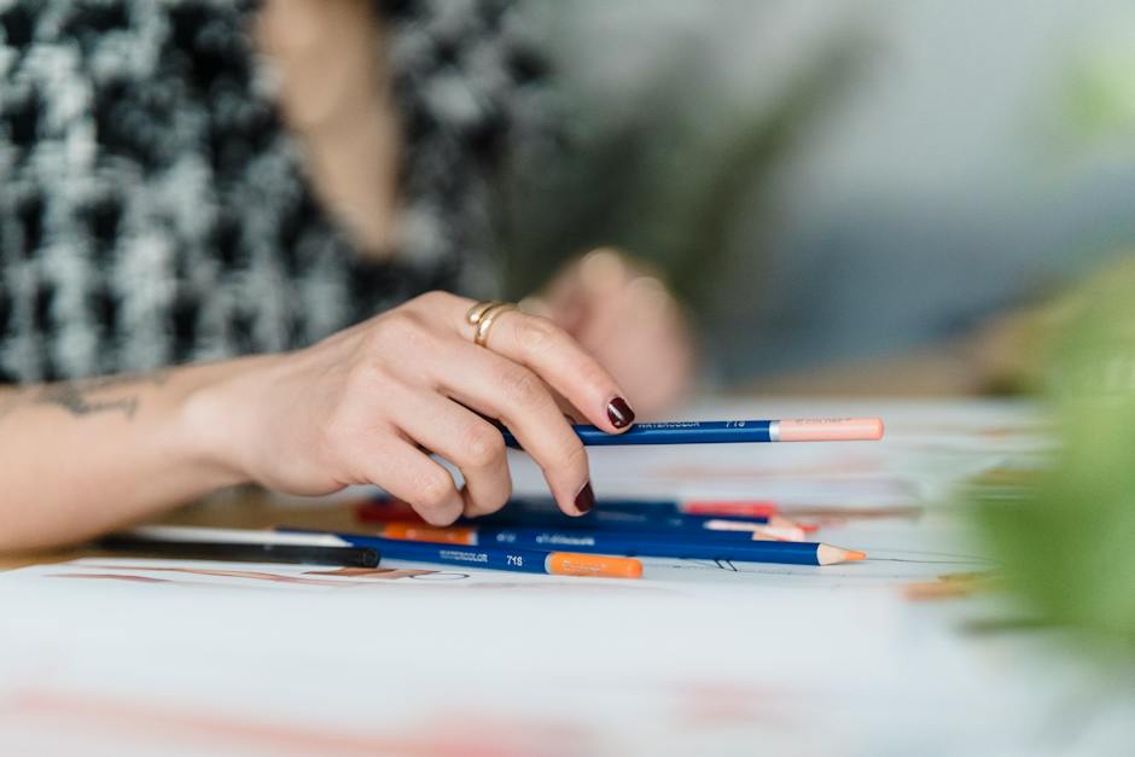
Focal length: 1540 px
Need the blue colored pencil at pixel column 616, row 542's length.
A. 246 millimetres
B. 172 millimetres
B
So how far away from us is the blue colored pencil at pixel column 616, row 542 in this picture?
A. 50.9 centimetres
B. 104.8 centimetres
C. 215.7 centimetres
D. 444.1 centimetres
A
